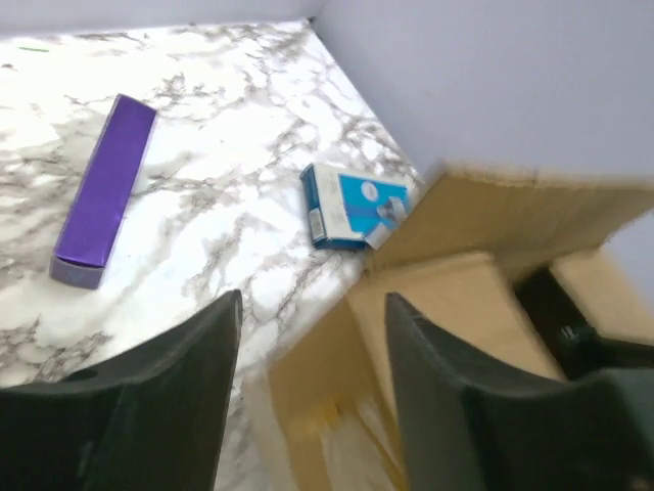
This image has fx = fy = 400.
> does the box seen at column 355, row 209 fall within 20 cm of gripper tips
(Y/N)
N.
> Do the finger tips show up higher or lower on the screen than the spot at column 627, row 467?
Higher.
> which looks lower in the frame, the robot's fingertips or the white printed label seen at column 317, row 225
The robot's fingertips.
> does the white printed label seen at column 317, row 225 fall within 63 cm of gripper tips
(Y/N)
Y.
